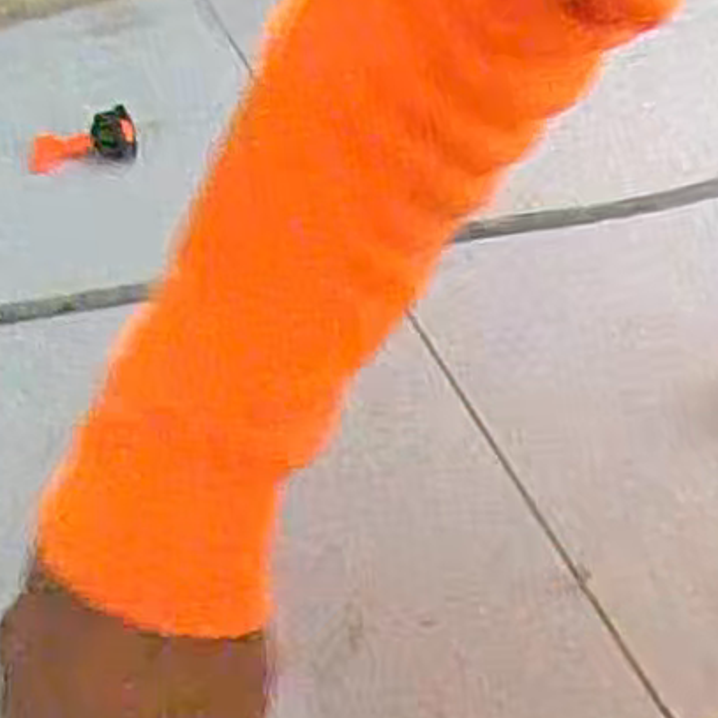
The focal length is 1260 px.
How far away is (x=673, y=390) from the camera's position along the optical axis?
2.189 ft

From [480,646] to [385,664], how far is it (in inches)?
1.76

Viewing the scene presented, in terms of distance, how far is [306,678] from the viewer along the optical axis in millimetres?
552

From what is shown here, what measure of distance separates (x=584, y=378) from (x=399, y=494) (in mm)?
127

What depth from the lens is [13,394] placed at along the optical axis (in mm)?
637

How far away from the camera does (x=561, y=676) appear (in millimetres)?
573

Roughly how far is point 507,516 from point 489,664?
7.7 centimetres

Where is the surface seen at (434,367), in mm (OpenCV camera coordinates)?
(40, 4, 667)

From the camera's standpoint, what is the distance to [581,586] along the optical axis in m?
0.60

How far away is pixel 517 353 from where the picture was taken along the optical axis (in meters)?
0.68

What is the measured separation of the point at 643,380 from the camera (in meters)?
0.67

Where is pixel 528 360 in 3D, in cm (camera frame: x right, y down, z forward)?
(9.0, 0.0, 67.6)

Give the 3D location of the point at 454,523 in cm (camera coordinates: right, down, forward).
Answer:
(4.6, 7.7, 61.3)

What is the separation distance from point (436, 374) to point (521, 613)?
137 mm

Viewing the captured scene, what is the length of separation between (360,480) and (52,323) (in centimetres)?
18.9

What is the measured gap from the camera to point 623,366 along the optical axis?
2.208 ft

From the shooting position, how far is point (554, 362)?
2.209ft
